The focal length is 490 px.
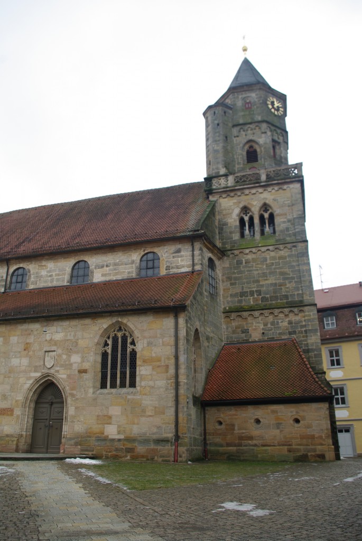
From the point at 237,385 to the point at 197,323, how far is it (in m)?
2.84

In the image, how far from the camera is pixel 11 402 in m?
18.2

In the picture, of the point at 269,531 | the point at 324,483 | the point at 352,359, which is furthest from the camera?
the point at 352,359

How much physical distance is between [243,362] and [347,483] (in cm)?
1000

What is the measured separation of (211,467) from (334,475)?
12.1 ft

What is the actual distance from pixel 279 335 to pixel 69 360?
9.01 meters

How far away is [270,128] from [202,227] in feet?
29.2

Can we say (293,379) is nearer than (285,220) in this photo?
Yes

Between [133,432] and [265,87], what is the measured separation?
2033 centimetres

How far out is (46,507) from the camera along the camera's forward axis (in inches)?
289

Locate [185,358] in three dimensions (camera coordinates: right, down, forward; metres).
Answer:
(0.15, 3.06, 16.98)

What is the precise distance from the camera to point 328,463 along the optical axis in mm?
16391

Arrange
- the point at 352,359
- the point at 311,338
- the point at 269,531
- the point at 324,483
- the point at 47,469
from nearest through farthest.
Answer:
the point at 269,531 < the point at 324,483 < the point at 47,469 < the point at 311,338 < the point at 352,359

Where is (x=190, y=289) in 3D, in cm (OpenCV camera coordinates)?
(36, 74, 1875)

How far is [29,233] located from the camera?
25422 mm

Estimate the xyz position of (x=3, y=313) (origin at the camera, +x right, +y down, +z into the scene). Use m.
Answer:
(-7.17, 1.72, 19.83)

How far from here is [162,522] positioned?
6480mm

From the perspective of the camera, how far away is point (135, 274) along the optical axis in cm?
2148

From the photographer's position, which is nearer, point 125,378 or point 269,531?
point 269,531

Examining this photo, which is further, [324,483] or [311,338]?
[311,338]

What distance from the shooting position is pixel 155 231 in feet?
72.8

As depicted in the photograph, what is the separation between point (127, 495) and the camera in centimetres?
858

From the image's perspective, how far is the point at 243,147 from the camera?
87.1 ft
